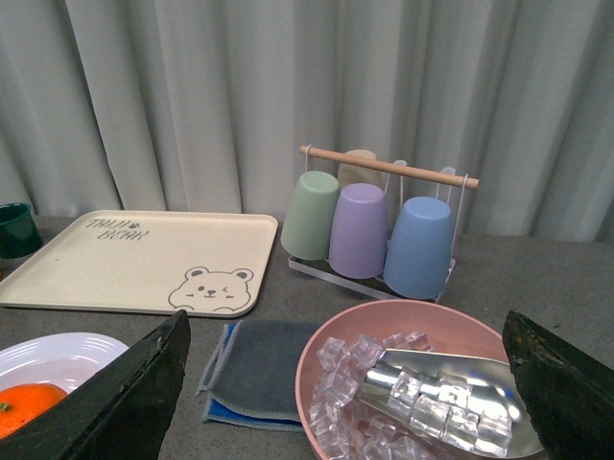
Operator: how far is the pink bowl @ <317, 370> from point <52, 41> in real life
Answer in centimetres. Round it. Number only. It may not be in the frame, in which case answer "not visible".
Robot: 62
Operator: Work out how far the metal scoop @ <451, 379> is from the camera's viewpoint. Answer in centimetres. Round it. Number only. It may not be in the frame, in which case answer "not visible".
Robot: 31
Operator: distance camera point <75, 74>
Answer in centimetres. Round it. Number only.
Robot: 61
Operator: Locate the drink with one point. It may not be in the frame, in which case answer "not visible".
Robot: not visible
